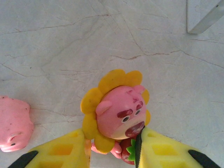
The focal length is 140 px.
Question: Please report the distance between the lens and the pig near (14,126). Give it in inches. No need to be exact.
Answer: Roughly 4 in.

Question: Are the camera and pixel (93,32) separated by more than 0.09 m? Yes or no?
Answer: yes

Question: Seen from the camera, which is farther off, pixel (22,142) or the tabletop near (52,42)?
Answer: The tabletop near (52,42) sits farther back.

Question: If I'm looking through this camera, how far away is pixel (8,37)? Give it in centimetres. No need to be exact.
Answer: About 15 cm.

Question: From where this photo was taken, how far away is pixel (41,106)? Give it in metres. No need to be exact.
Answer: Somewhere near 0.14 m.

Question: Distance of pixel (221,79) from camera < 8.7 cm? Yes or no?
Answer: no

